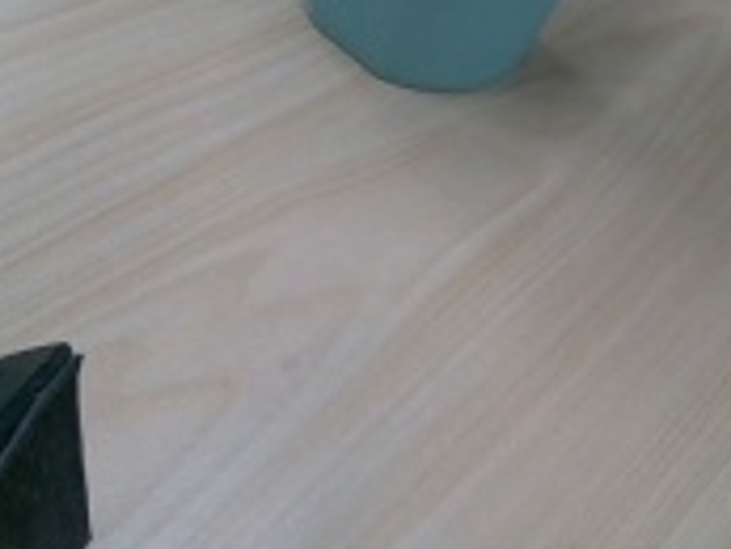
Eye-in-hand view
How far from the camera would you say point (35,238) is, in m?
Maybe 0.206 m.

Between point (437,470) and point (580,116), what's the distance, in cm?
Straight line: 13.6 cm.

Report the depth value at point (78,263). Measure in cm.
About 20.4 cm from the camera.

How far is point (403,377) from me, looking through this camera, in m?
0.206 m.

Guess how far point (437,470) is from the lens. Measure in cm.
About 19.3 cm from the camera.

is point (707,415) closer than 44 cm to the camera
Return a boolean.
true

